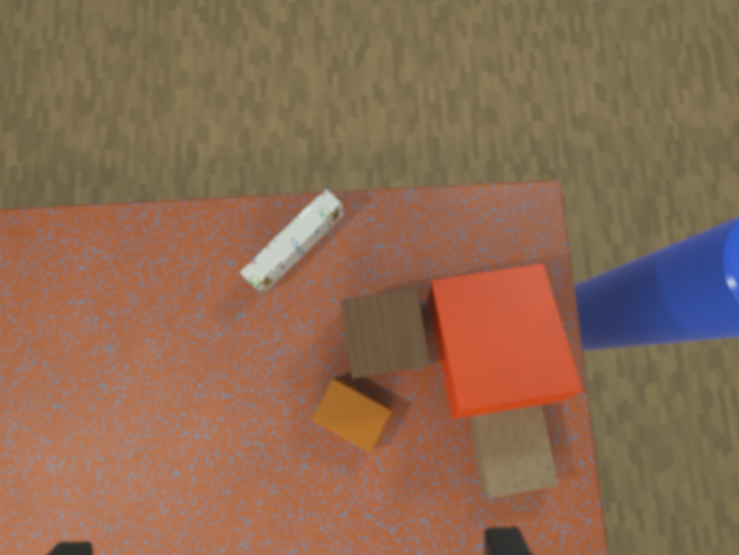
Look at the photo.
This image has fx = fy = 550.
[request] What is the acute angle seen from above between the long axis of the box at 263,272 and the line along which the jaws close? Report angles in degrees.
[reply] 44
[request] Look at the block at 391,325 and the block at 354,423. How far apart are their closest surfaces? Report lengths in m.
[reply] 0.006
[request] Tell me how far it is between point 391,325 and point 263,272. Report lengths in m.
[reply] 0.094
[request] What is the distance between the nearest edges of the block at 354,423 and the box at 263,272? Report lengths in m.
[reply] 0.078
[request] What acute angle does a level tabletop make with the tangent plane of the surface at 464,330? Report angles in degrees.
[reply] 13
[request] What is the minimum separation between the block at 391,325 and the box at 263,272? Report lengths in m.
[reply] 0.048
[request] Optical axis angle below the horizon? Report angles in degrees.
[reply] 80
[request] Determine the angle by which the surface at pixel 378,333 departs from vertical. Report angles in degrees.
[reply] 90
